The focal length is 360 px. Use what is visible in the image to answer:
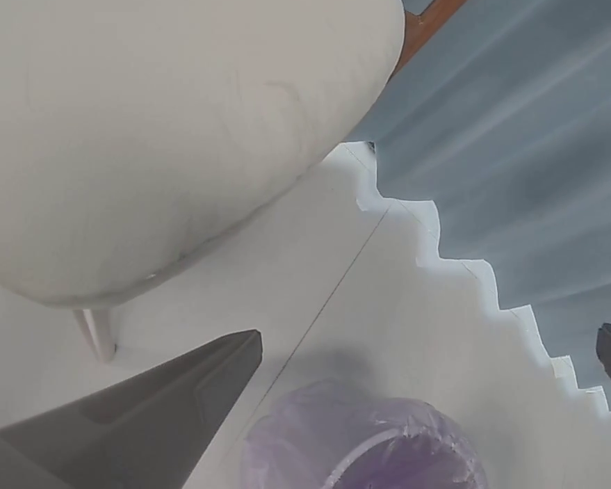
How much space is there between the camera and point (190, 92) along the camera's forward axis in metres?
0.14

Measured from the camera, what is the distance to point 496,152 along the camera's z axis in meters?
0.54

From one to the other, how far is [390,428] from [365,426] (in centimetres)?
2.6

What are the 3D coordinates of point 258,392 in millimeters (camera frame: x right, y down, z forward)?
(-75, 219, 550)

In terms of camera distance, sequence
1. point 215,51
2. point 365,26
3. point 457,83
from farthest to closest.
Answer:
point 457,83 → point 365,26 → point 215,51

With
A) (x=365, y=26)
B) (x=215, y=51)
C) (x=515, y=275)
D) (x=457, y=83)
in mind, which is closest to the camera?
(x=215, y=51)

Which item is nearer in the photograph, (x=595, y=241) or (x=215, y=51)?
(x=215, y=51)

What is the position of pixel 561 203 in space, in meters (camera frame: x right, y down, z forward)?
(0.400, -0.050, 0.474)

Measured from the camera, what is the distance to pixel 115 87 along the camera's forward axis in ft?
0.41

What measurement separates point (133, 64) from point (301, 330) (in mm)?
520

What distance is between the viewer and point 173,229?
13.1 centimetres

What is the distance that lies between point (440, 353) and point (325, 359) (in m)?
0.25

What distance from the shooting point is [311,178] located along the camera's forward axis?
698 mm

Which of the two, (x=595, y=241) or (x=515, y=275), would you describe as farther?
(x=515, y=275)

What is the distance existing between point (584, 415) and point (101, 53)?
124.1 cm

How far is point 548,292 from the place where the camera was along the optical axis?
0.65 meters

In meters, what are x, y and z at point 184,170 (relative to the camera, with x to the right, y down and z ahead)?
(-0.044, -0.025, 0.132)

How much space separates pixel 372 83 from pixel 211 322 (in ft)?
1.44

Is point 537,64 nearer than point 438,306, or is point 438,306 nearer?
point 537,64

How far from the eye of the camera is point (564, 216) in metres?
0.48

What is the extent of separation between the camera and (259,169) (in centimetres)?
15.0

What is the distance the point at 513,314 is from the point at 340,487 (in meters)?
0.70

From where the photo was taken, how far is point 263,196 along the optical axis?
0.16 metres
